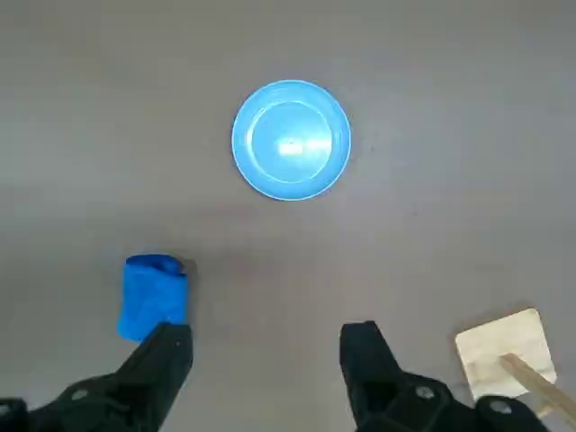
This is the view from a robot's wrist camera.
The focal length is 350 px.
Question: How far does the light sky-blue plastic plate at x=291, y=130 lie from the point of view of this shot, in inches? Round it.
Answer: The light sky-blue plastic plate at x=291, y=130 sits about 23 inches away.

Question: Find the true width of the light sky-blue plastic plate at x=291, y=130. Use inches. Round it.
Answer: About 8 inches across.

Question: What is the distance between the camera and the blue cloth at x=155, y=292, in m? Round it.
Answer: I'd estimate 0.60 meters.

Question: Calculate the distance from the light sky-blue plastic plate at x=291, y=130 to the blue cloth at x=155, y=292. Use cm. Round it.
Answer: The distance is about 36 centimeters.

